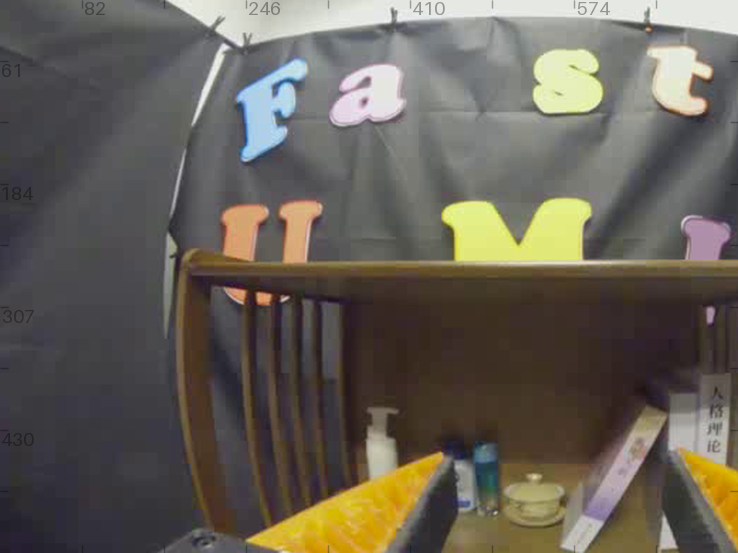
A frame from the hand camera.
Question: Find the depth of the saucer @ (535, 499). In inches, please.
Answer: 20.0 in

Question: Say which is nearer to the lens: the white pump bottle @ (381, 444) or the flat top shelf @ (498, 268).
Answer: the flat top shelf

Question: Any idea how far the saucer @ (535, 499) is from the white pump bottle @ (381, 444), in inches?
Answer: 9.0 in

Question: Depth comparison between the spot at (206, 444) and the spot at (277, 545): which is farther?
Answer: the spot at (206, 444)

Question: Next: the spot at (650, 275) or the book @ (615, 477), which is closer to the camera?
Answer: the spot at (650, 275)

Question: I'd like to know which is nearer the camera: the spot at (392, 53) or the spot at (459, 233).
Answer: the spot at (459, 233)

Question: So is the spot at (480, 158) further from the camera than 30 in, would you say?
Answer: yes

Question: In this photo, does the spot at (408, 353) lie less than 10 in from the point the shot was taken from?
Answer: no

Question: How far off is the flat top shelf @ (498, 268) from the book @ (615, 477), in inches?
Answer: 12.8 in

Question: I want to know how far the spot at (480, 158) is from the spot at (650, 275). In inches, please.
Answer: 34.5 in

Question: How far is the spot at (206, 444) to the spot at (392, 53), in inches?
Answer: 49.3 in

